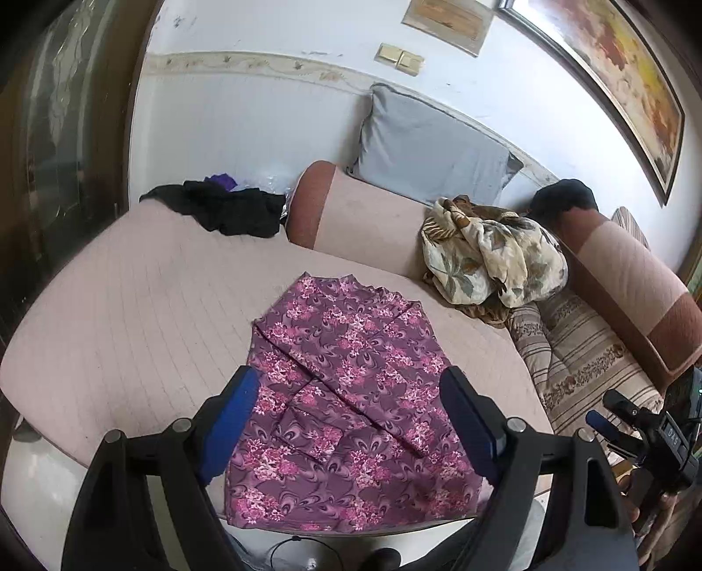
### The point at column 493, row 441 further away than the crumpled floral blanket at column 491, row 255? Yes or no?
No.

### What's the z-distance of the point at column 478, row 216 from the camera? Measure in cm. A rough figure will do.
83 centimetres.

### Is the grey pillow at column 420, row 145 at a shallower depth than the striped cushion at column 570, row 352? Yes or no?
No.

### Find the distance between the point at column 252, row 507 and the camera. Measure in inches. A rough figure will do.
10 inches.

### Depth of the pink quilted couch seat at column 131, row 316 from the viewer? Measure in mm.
381 millimetres.

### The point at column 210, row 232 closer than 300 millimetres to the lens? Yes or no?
No.

